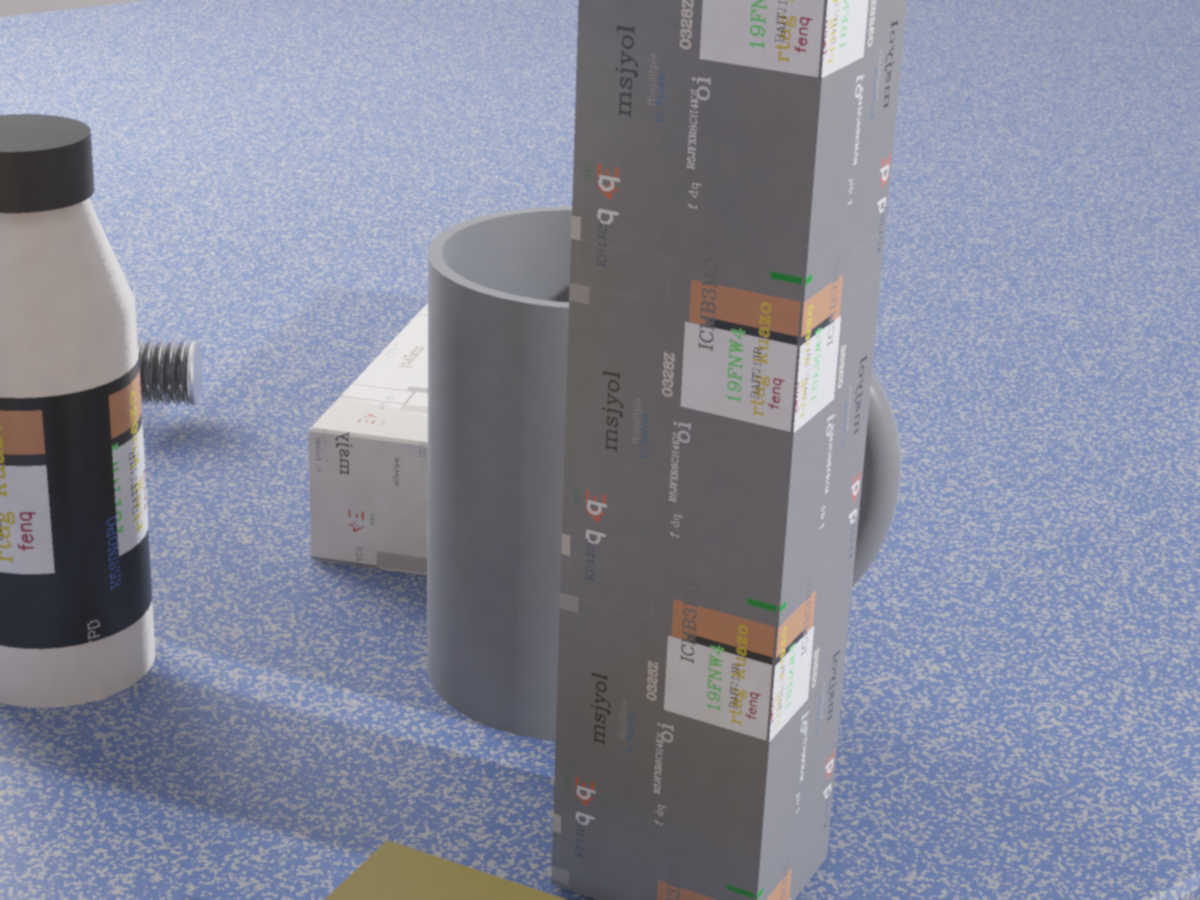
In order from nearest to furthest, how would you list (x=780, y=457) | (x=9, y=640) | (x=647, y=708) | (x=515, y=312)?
1. (x=780, y=457)
2. (x=647, y=708)
3. (x=515, y=312)
4. (x=9, y=640)

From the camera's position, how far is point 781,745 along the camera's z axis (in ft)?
1.255

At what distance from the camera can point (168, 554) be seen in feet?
1.770

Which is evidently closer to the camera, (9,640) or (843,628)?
(843,628)

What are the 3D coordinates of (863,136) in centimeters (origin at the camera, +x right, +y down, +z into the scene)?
(4.4, -5.2, 35.0)

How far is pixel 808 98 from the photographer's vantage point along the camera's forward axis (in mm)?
330

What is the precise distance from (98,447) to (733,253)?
0.558 feet

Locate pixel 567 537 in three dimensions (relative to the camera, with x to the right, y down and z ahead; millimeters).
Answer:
(-6, 16, 382)

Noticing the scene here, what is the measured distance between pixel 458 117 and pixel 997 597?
482mm

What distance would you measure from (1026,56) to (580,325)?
2.596ft

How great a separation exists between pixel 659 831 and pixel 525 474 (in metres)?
0.084

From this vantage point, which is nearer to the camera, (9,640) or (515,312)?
(515,312)

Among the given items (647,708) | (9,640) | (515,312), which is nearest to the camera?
(647,708)

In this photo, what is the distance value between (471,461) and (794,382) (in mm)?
115

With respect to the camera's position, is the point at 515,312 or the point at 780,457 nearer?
the point at 780,457

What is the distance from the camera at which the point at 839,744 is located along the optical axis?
1.529ft

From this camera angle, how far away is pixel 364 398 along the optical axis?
1.780 feet

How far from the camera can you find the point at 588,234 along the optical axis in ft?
1.173

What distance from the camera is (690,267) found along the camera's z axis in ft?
1.149

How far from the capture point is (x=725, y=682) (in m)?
0.376

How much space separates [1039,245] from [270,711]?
43.4 centimetres

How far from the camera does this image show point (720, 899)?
0.394m

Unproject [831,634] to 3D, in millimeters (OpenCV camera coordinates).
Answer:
(44, 35, 395)
